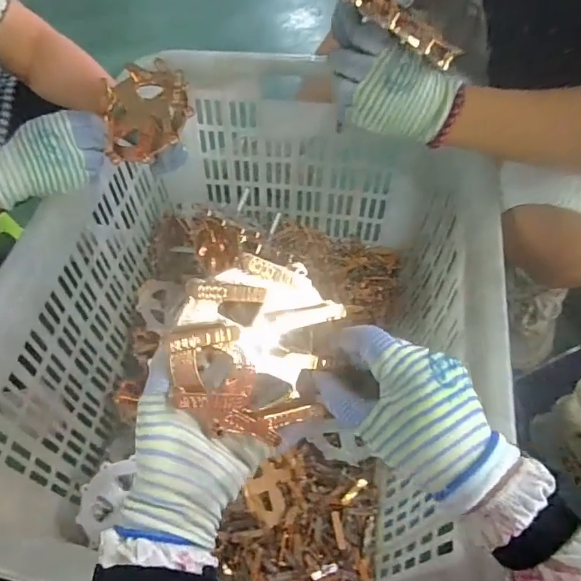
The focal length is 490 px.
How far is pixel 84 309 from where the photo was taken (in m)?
0.737

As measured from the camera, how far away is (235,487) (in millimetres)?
357

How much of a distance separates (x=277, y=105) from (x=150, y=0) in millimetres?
1088

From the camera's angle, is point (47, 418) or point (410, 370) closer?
point (410, 370)

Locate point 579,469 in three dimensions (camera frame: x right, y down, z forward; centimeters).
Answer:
(43.4, 27.5, 77.9)

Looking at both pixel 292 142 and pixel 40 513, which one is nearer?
pixel 40 513

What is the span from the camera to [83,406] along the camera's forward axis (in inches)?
29.51

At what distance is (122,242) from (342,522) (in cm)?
59.5

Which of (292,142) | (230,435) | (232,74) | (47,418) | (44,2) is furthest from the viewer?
(44,2)

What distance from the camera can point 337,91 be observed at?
538 millimetres

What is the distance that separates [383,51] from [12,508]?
0.684 meters

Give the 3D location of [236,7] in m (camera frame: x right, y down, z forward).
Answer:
(-0.192, -0.950, 1.701)

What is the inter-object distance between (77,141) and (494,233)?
0.499 m

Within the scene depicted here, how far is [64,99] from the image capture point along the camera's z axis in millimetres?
741

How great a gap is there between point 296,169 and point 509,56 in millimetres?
390

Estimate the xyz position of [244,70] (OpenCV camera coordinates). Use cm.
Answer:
(-8.1, -36.8, 84.3)

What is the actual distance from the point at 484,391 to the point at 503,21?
0.587 metres

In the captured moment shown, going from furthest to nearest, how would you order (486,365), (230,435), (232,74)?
(232,74) > (486,365) > (230,435)

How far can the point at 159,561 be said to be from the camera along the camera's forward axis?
11.52 inches

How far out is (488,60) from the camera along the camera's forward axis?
82.2 centimetres

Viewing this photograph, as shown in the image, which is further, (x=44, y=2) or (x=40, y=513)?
(x=44, y=2)

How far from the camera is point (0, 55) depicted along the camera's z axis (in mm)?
670

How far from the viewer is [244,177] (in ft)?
3.347
